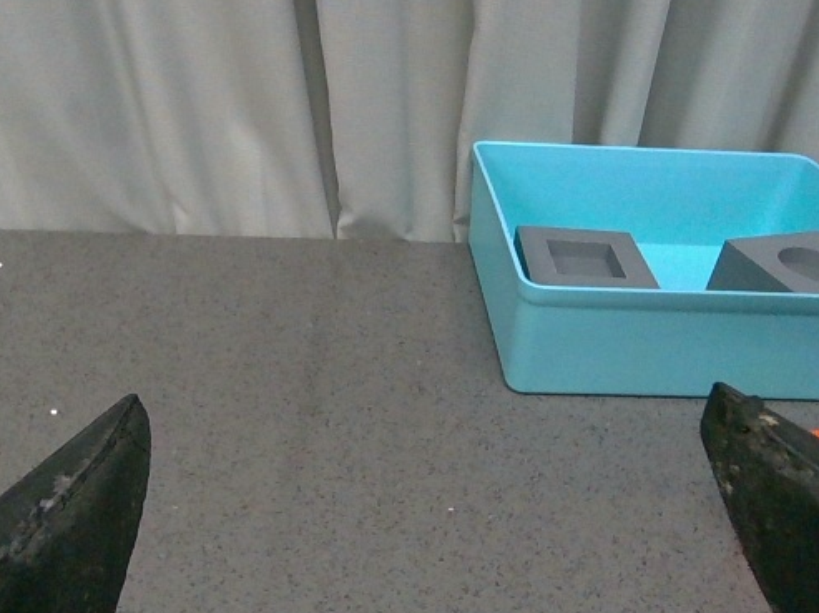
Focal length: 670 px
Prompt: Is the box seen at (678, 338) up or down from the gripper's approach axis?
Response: down

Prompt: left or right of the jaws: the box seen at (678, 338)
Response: right

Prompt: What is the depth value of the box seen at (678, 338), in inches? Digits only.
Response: 17.8

